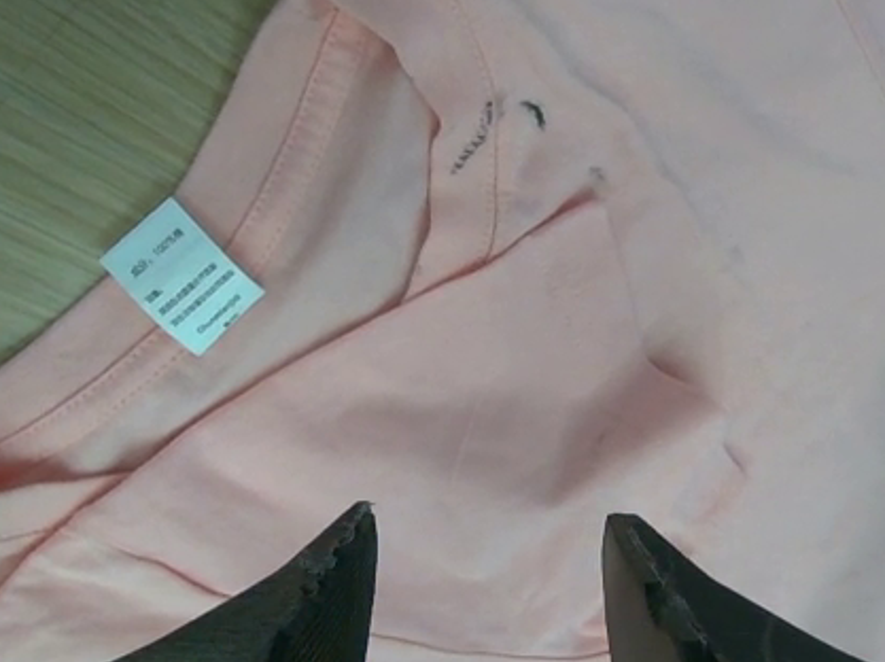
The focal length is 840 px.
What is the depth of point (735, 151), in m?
0.281
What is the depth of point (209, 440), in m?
0.241
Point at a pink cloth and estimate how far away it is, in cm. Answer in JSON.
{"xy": [631, 208], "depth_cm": 27.1}
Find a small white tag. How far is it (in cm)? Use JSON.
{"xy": [168, 266], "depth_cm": 21.1}
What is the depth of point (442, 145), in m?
0.234
